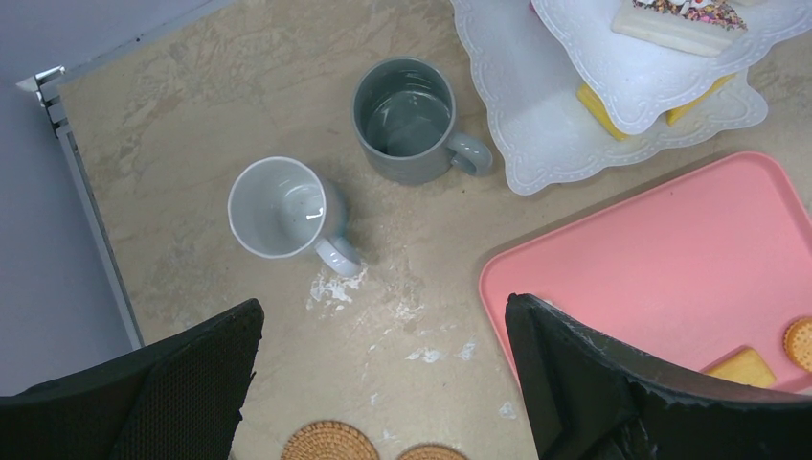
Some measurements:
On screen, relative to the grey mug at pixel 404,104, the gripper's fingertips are lower.
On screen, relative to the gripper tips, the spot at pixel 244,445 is lower.
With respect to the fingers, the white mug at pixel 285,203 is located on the left.
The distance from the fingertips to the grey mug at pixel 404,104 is 29.9 cm.
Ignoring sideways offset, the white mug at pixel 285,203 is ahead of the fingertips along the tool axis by 23.1 cm.
